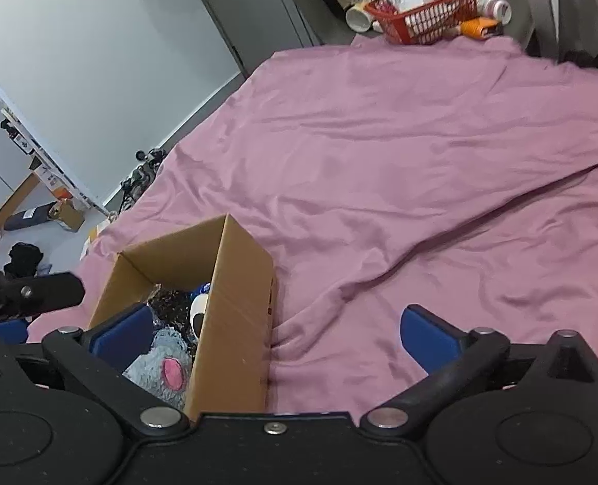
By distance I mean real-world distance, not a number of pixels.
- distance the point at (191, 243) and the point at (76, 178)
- About 124.1 centimetres, straight-line.
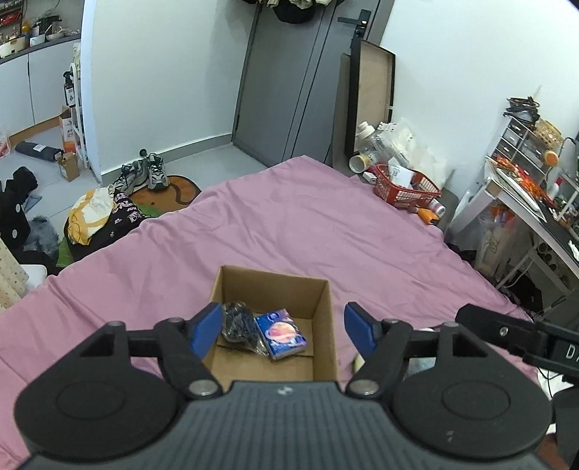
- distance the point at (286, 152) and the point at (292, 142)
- About 7.6 centimetres, straight-line.
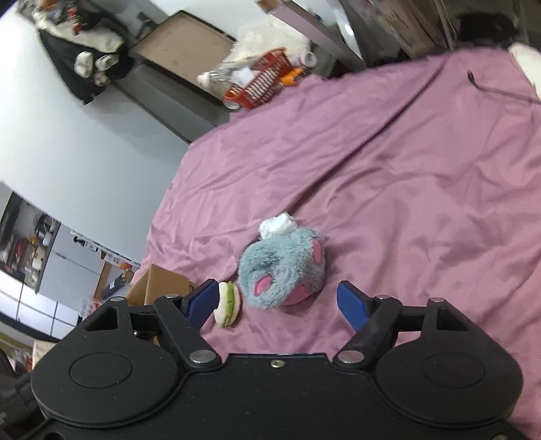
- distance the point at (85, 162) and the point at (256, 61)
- About 120.9 centimetres, straight-line.
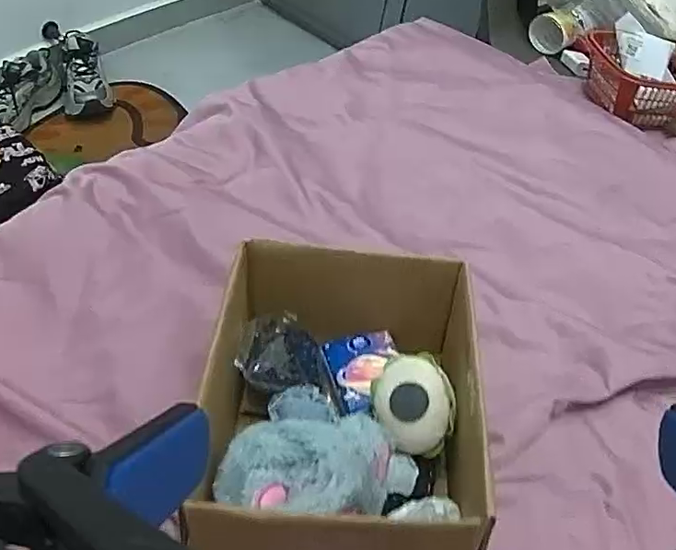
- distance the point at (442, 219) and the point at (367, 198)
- About 7.0 centimetres, straight-line.
